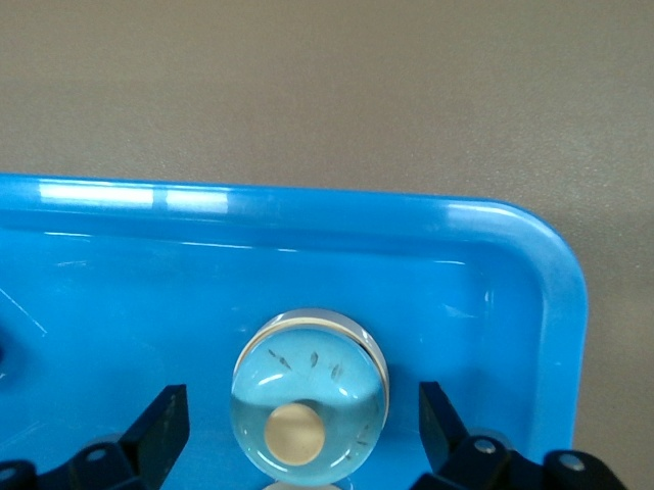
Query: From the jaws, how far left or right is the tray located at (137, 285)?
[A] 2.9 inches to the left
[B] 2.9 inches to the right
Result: [A]
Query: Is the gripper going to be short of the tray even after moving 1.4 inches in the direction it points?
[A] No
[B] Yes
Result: [A]
